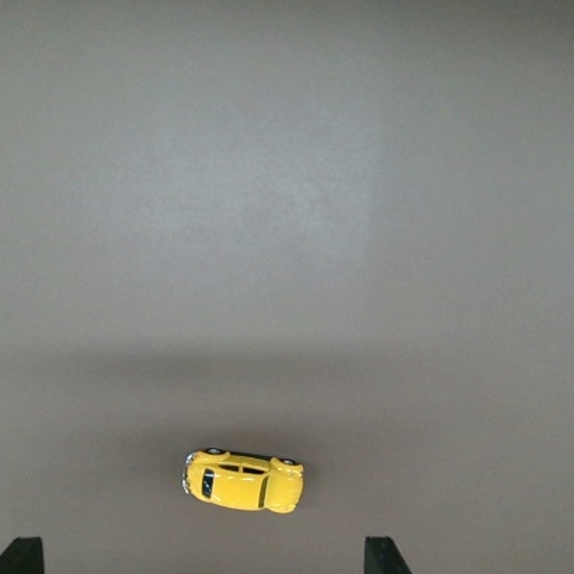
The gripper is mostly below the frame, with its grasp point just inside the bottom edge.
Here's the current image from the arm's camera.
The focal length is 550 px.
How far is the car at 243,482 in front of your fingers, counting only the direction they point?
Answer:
301 mm in the pointing direction.
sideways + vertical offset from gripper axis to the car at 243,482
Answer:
You'd move 13 mm to the right and 85 mm down.
